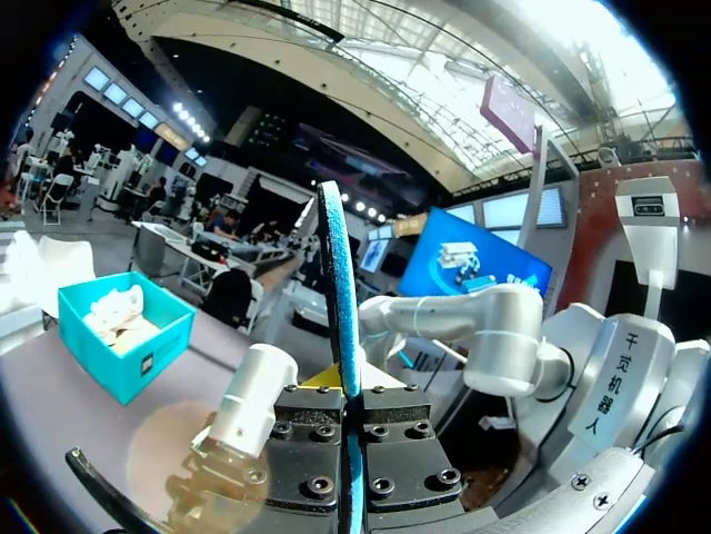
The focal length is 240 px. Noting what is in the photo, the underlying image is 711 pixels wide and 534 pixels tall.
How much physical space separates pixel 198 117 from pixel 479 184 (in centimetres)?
690.5

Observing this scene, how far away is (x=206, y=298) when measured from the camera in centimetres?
150.8

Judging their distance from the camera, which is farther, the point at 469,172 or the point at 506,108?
the point at 469,172

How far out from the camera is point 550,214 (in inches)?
78.55

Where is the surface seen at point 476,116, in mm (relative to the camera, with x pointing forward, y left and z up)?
(3421, -2417, 3077)

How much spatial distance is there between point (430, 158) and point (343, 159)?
207.2cm

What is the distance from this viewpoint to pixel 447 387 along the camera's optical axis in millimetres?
1792

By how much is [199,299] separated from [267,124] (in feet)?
14.165

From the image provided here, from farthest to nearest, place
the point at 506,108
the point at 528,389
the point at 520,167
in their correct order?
1. the point at 520,167
2. the point at 506,108
3. the point at 528,389

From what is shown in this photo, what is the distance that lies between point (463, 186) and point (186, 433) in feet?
20.856

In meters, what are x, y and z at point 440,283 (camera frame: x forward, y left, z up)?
(1.491, -0.578, -0.071)

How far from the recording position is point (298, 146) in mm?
4878

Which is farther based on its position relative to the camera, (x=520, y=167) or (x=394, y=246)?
(x=394, y=246)

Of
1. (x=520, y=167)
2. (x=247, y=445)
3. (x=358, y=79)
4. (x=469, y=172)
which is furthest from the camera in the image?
(x=469, y=172)

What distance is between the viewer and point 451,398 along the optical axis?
1616 mm

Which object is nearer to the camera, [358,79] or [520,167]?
[520,167]

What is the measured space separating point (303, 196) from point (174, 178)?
3175 mm

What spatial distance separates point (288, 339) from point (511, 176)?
502.6cm

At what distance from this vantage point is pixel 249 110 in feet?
13.890

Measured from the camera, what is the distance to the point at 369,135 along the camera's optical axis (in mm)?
4895

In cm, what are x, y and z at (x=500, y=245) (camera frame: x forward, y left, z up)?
(139.3, -101.6, 18.7)

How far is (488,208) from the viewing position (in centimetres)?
330.0

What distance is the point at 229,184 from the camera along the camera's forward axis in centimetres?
463.3
